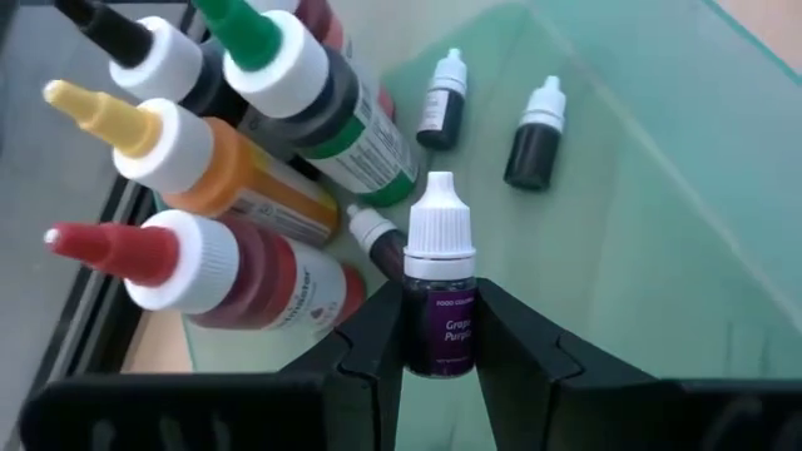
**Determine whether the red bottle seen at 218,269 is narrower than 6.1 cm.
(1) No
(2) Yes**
(2) Yes

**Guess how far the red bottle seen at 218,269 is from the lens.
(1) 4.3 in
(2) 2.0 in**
(1) 4.3 in

